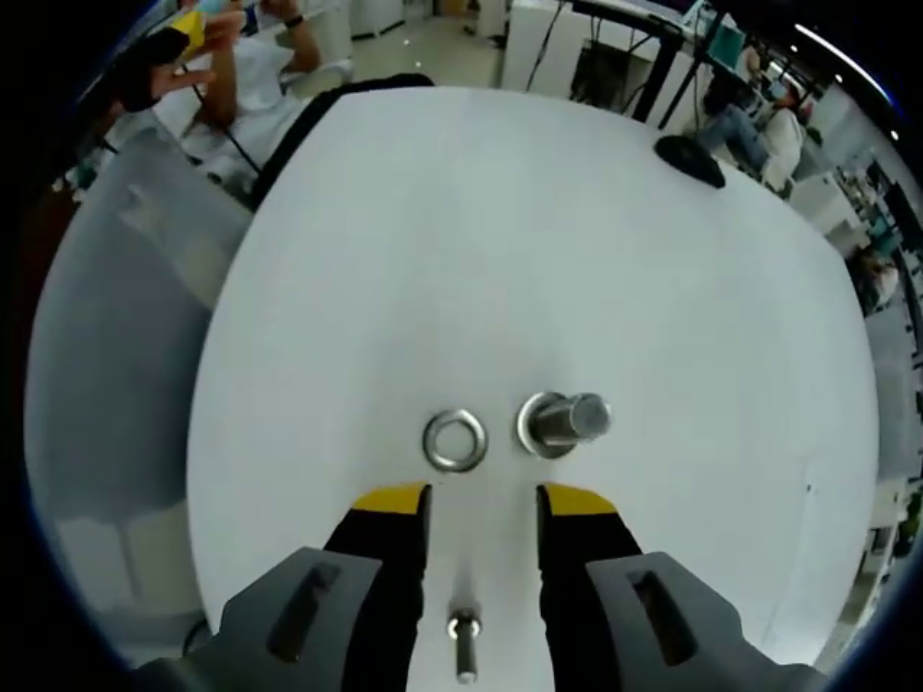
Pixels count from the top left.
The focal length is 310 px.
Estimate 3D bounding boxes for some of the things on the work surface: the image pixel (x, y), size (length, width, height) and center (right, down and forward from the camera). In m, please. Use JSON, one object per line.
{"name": "metal bolt", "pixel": [550, 424], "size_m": [0.035, 0.025, 0.067], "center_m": [0.042, 0.035, 0.133]}

